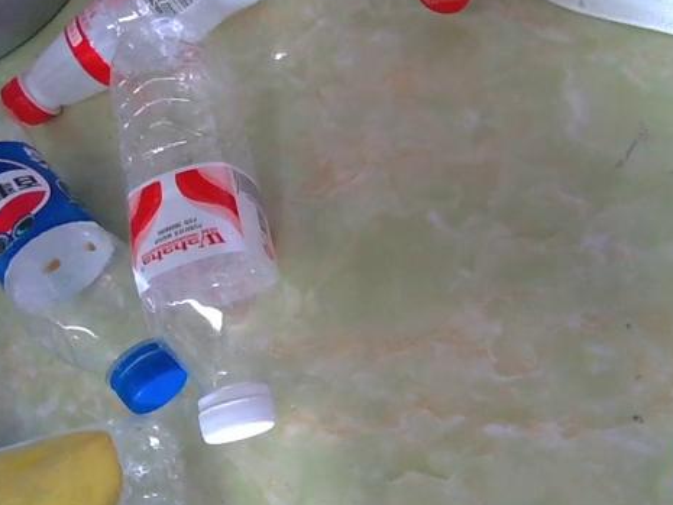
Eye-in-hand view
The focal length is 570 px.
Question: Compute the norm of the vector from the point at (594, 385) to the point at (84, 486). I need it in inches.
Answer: 9 in

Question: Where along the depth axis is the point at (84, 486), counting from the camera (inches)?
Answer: 4 in

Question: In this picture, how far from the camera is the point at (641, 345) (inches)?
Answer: 10 in

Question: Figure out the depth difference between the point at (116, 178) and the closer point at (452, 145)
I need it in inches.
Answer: 2 in

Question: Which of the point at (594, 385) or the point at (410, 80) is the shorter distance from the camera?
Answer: The point at (594, 385)

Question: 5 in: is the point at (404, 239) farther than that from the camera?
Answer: Yes

